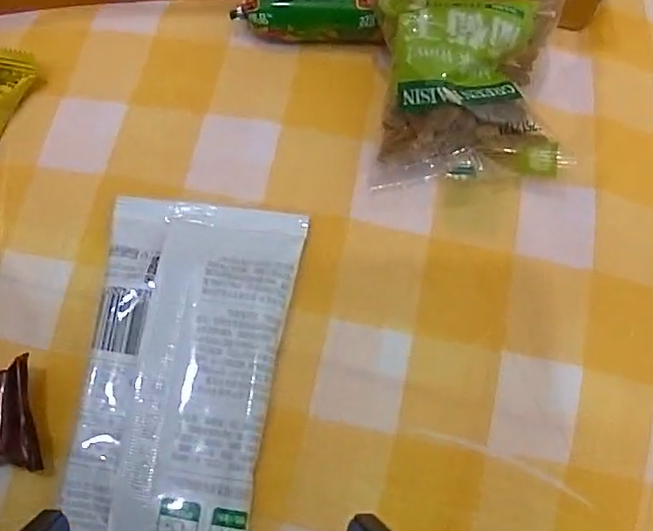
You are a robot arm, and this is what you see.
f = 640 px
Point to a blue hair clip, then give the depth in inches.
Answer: no blue hair clip visible
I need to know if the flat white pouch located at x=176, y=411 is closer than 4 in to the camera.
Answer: no
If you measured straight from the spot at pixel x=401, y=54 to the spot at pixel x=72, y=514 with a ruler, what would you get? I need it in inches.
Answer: 6.7
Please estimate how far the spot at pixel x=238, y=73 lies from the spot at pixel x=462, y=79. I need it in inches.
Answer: 3.2
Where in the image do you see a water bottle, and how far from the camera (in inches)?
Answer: no water bottle visible
